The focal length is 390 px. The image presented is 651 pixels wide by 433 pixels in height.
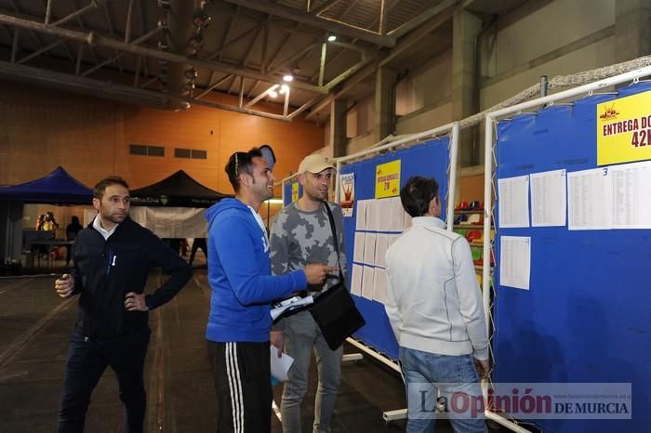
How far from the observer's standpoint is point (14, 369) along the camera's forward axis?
3711 millimetres

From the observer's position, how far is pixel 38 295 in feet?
24.0

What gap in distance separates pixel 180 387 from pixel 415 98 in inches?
397

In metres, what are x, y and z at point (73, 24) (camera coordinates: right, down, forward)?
(-6.47, -4.94, 10.10)

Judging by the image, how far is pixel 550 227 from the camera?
204 cm

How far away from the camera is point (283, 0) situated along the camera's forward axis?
8.87m

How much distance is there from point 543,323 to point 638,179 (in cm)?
85

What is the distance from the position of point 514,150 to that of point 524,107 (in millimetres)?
243

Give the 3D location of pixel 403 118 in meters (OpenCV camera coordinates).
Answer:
(2.29, -2.90, 11.61)

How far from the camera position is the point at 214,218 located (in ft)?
4.96

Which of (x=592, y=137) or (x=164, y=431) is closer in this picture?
(x=592, y=137)

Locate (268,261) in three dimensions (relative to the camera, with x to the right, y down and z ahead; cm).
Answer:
(-23, 18, 158)

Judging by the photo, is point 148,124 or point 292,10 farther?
point 148,124

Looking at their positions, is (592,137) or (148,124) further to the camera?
(148,124)

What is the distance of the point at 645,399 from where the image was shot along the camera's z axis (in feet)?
5.52

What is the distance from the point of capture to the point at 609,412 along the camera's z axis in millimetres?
1779

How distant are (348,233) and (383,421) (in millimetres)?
1726

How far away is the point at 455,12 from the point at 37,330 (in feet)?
30.9

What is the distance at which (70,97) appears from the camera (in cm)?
1345

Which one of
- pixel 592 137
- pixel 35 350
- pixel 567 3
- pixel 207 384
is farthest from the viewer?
pixel 567 3

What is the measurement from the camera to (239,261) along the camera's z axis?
54.2 inches

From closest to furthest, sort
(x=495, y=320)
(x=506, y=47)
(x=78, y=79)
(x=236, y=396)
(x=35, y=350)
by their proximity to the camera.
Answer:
(x=236, y=396)
(x=495, y=320)
(x=35, y=350)
(x=506, y=47)
(x=78, y=79)

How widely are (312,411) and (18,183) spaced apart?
14.4 metres
